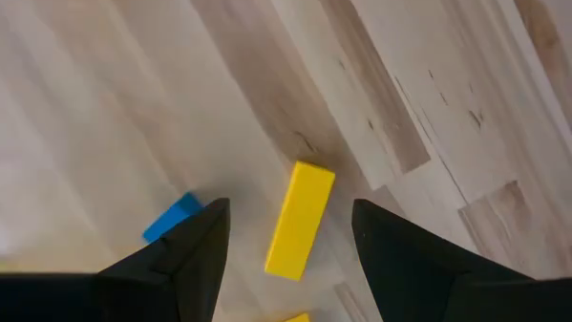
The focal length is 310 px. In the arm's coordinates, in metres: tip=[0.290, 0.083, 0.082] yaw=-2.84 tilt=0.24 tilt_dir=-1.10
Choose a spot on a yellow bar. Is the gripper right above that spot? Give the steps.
Yellow bar: pixel (300, 220)
Spot straight below the gripper: (290, 176)
Gap right in the image ≈ 0.005 m
Gap up in the image ≈ -0.027 m
Image right, in the arm's axes = (cos(yaw), sin(yaw)) = (cos(-2.84), sin(-2.84)) = (-0.955, -0.297)
Image up, in the arm's axes = (-sin(yaw), cos(yaw)) = (0.297, -0.955)
Move = gap right × image right + gap up × image up = 0.005 × (-0.955, -0.297) + (-0.027) × (0.297, -0.955) = (-0.013, 0.024) m
Goal = tip + move = (0.290, 0.083) + (-0.013, 0.024) = (0.277, 0.107) m
Length of the move = √((-0.013)² + 0.024²) = 0.027 m
Lined up (within 0.02 m)? 0.027 ≥ 0.02, so no
